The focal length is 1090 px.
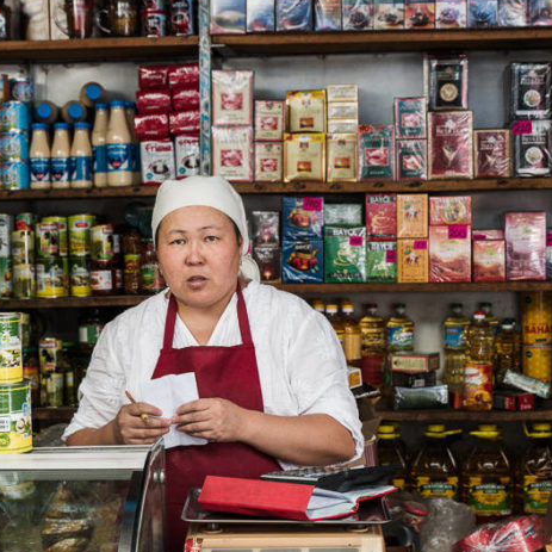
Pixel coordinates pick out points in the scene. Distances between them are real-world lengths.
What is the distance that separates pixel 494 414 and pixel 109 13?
82.2 inches

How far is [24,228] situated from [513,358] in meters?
1.97

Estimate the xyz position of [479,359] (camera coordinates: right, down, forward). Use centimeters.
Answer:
(80, 33, 427)

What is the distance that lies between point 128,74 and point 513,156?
5.20ft

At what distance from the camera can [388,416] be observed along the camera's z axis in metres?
4.02

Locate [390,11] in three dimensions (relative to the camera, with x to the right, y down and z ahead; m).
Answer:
(0.42, -0.96, 4.04)

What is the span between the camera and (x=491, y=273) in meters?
4.10

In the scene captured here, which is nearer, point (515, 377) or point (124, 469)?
point (124, 469)

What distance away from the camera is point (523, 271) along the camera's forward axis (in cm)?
411

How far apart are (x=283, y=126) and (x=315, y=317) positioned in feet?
5.12

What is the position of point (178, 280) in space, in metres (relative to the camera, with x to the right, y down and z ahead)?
(-0.23, 0.01, 2.60)

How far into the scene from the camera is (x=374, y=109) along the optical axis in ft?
14.6

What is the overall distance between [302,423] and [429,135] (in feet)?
6.20

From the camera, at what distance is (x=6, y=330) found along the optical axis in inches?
72.4

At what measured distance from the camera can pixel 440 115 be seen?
407cm

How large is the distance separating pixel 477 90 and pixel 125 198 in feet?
4.88

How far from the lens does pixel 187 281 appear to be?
2.59 metres

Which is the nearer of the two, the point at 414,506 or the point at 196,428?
the point at 196,428

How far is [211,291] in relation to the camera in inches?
102

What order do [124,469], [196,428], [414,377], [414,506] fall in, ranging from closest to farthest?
[124,469]
[196,428]
[414,506]
[414,377]

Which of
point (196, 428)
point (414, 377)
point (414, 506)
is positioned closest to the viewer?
point (196, 428)

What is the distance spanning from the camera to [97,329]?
4188 mm

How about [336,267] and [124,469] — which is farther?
[336,267]
